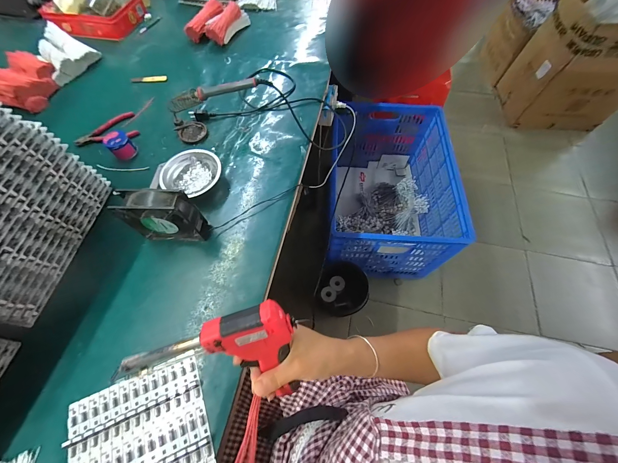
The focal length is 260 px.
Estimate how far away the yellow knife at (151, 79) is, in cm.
75.0
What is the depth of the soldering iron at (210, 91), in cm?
58.3
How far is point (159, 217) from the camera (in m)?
0.46
